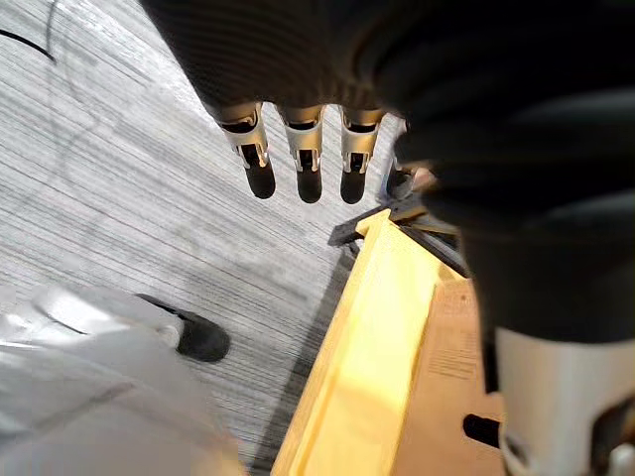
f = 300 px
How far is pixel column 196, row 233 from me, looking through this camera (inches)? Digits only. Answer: 21.3
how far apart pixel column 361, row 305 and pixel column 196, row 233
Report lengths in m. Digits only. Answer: 0.321
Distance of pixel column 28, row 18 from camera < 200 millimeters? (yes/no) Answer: no
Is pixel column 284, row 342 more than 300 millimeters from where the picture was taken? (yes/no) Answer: yes
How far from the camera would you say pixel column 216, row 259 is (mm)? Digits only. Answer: 549
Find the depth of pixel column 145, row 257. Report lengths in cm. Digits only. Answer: 49.8
